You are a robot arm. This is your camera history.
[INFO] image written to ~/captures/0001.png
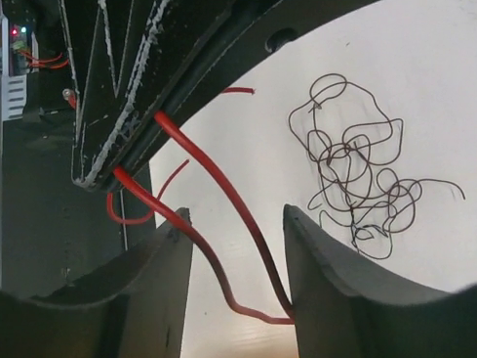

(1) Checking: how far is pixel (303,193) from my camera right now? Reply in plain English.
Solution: It's roughly 43.9 centimetres from the lens.
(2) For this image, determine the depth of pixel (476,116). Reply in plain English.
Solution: 47.2 centimetres.
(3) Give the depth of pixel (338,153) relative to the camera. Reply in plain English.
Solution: 45.3 centimetres or so.
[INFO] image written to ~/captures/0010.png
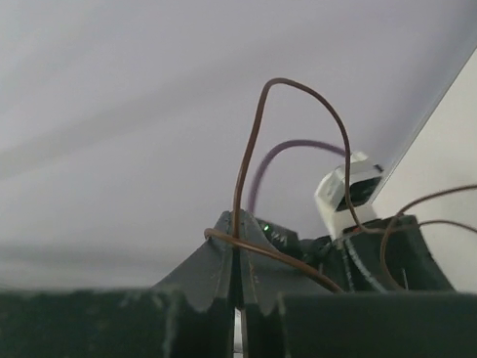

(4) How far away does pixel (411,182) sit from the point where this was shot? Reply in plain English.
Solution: Approximately 70.6 centimetres.
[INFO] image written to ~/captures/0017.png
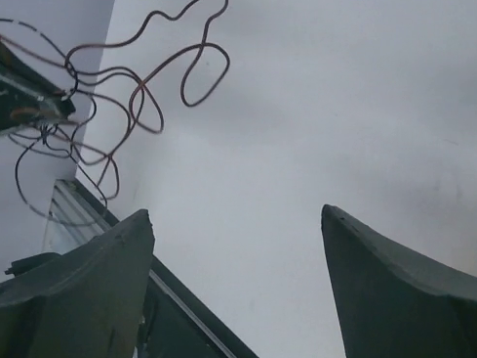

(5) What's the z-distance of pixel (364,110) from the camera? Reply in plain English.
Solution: Pixel (364,110) sits about 32.9 centimetres away.
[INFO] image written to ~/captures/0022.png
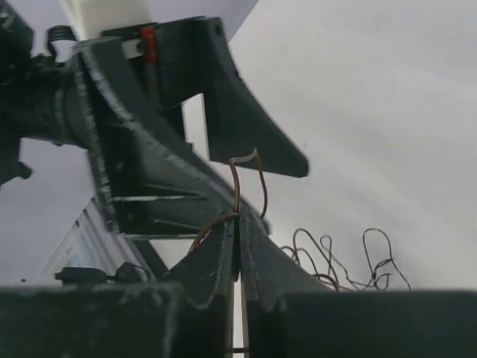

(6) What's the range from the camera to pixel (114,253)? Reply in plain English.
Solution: Maybe 68.1 centimetres.
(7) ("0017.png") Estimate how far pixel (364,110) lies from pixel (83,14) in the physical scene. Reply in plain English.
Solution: Around 58.7 centimetres, point to point.
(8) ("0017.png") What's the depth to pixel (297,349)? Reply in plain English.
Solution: Somewhere near 36.8 centimetres.
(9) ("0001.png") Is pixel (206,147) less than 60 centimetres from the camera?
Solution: Yes.
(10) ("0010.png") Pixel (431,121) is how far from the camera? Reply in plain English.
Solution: Pixel (431,121) sits about 72.0 centimetres away.
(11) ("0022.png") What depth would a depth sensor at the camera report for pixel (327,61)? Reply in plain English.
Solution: Close to 55.1 centimetres.
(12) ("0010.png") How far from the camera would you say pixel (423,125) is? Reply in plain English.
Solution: Estimated at 75.9 centimetres.
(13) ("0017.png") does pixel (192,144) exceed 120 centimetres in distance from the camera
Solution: No.
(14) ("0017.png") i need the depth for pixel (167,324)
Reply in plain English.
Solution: Roughly 49.9 centimetres.
